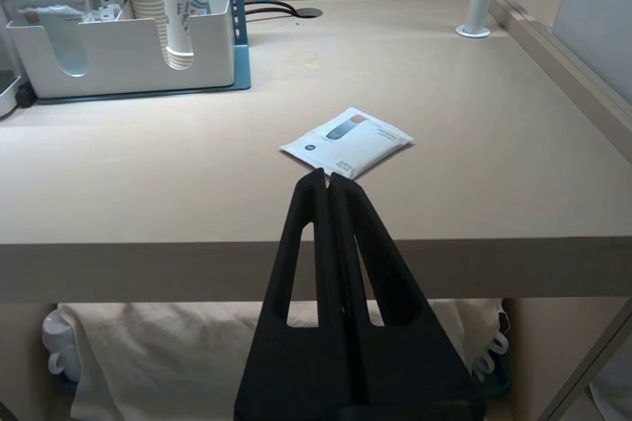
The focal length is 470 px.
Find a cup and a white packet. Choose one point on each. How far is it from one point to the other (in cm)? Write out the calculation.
Cup: pixel (187, 3), depth ≈ 58.1 cm
White packet: pixel (354, 139), depth ≈ 53.7 cm
Gap in the image plane ≈ 26.9 cm
Depth gap = 58.1 - 53.7 = 4.4 cm
Straight-line distance = √(gap in the image plane² + depth gap²) = √(26.9² + 4.4²) = 27.3 cm
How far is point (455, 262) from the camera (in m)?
0.443
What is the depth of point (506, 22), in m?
0.787
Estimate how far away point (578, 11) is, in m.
0.651
